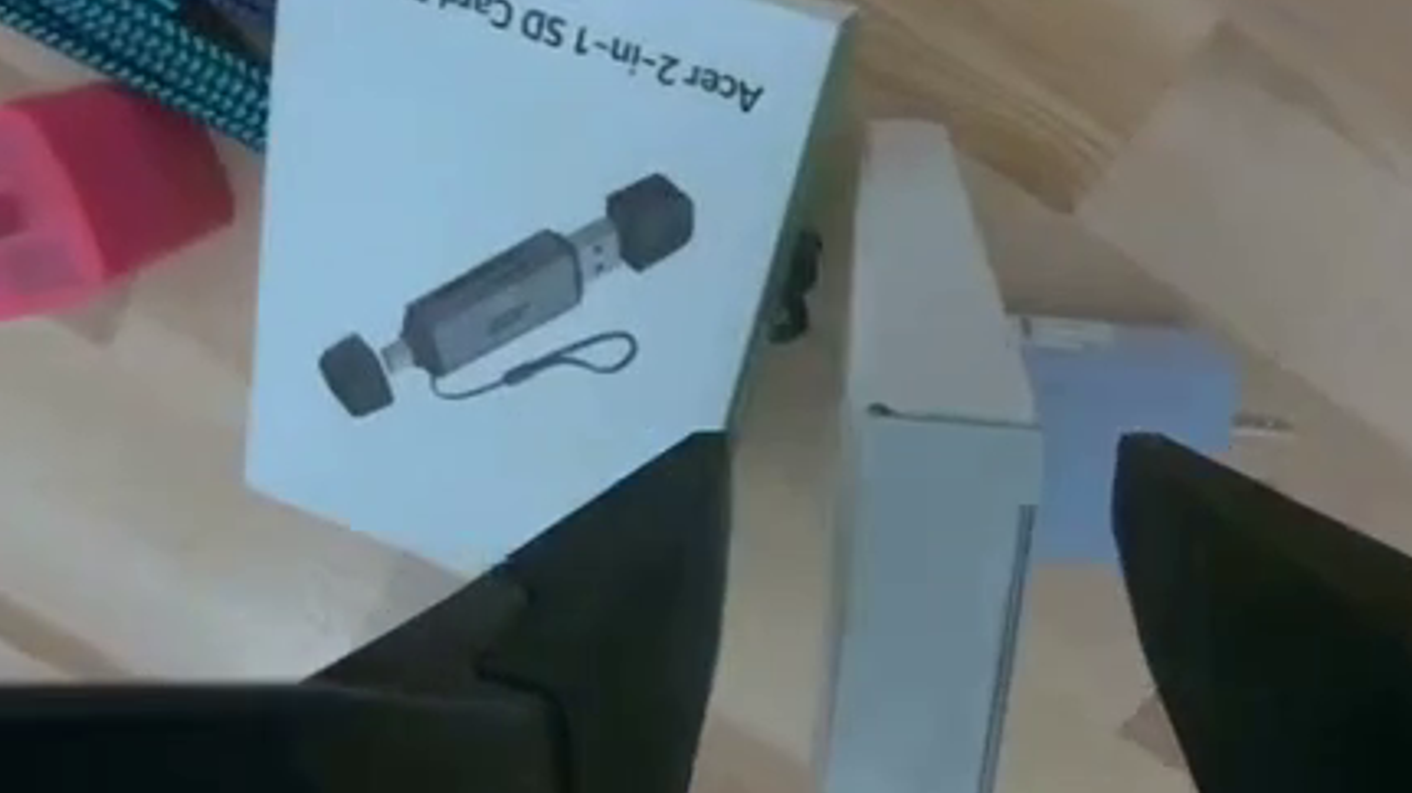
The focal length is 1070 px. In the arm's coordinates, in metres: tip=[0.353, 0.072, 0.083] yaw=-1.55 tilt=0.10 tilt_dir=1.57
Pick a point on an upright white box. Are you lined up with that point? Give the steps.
Upright white box: at (918, 509)
Where the gripper would land: (926, 469)
Offset right in the picture ≈ 0.000 m
Offset up in the picture ≈ 0.007 m (measured parallel to the ground, though from here the point appears below the landing spot)
Picture right, in the arm's axes = (cos(yaw), sin(yaw)) = (cos(-1.55), sin(-1.55)) = (0.021, -1.000)
Picture up, in the arm's axes = (-sin(yaw), cos(yaw)) = (1.000, 0.021)
Move = offset right × picture right + offset up × picture up = 0.000 × (0.021, -1.000) + 0.007 × (1.000, 0.021) = (0.007, 0.000) m
New position = tip + move = (0.353, 0.072) + (0.007, 0.000) = (0.360, 0.072) m
Distance to move = √(0.007² + 0.000²) = 0.007 m
Lined up (within 0.02 m)? 0.007 < 0.02, so yes
